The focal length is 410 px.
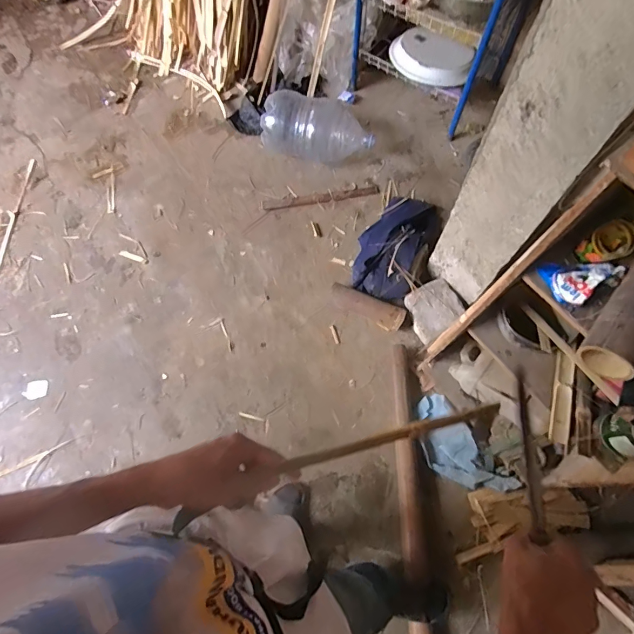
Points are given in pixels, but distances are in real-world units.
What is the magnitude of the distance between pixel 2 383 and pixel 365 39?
193.4 centimetres

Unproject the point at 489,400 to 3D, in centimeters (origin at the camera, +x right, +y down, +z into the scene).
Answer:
(52.1, 25.2, 124.8)

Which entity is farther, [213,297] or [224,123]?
[224,123]

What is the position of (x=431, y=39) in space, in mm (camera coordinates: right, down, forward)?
(474, -1153, 1714)

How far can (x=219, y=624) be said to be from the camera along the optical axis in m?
0.337

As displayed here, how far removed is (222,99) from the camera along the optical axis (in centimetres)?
196.8

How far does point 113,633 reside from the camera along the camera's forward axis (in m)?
0.245

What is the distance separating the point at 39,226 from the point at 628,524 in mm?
2429

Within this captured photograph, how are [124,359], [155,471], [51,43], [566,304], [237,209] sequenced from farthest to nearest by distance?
[51,43] → [237,209] → [124,359] → [566,304] → [155,471]

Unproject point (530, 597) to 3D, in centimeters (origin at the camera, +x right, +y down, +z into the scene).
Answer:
(20.8, 27.3, 40.2)

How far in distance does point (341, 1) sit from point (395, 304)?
1.193 meters

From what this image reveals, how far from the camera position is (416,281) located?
4.941ft

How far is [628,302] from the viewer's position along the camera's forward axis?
0.716 meters

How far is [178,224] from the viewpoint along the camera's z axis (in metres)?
1.682

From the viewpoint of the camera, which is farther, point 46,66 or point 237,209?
point 46,66

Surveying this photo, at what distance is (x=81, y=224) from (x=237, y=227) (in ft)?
2.091

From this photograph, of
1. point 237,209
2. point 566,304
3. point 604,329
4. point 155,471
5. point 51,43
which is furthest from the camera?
point 51,43

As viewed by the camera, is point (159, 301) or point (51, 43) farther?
point (51, 43)

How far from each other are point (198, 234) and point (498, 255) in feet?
3.683

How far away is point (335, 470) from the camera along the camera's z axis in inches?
53.01

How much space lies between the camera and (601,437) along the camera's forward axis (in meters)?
0.908

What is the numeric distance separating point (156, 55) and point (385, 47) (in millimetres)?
1104

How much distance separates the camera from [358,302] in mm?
1547
